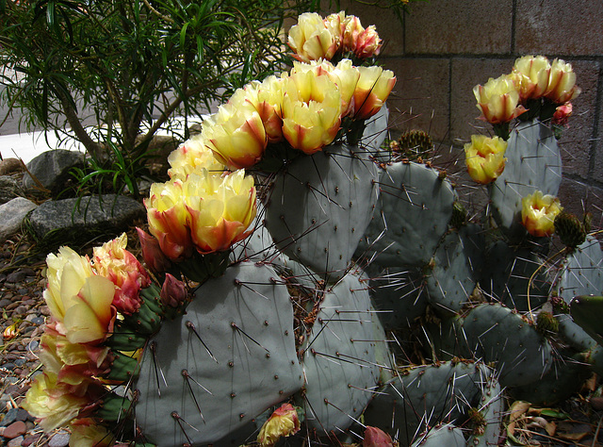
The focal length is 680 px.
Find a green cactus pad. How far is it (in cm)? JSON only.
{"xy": [236, 368], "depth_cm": 64.5}
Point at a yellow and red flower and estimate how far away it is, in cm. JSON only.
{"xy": [79, 298], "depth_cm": 54.2}
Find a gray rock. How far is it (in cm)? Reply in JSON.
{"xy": [84, 218], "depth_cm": 153.4}
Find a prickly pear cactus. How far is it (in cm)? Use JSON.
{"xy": [342, 358], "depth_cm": 76.9}
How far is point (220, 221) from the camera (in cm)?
58.3
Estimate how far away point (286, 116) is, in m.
0.677
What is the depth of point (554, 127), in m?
1.095
